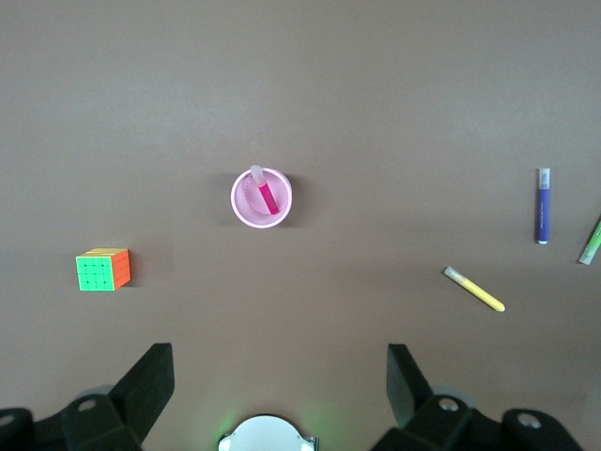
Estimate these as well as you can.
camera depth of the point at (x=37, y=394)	71.2 centimetres.
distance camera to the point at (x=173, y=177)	62.8 centimetres.
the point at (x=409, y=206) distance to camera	63.2 centimetres.
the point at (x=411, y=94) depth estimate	59.7 centimetres.
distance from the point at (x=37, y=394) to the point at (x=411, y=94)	89.8 centimetres.
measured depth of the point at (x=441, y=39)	58.1 centimetres.
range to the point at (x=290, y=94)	60.0 centimetres.
